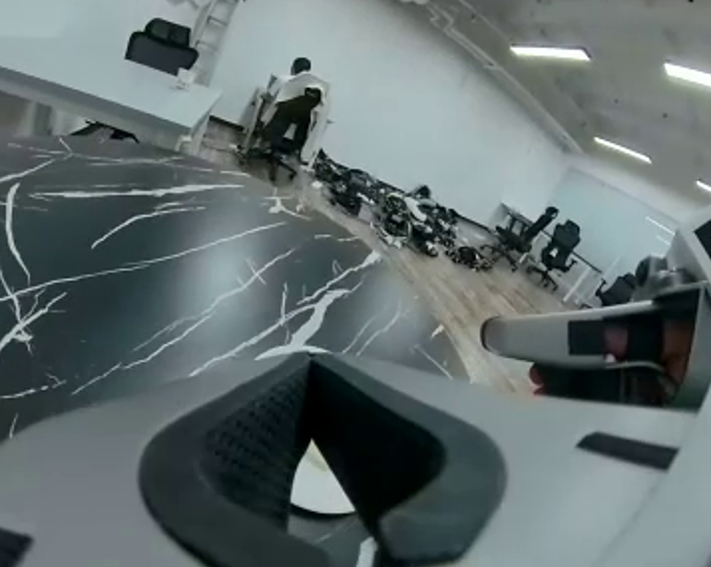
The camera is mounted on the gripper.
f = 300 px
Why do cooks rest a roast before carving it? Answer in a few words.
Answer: So it keeps more of its juices
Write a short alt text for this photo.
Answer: A tilted view of a bright office with a black, white-veined tabletop in front and a pile of dark items along the wall.
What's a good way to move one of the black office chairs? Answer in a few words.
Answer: Roll it gently by its backrest
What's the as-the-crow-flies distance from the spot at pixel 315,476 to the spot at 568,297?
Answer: It comes to 18.6 feet.
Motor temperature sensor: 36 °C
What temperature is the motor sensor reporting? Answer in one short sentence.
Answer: The motor sensor is reporting 36 °C.
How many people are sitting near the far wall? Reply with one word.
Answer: One
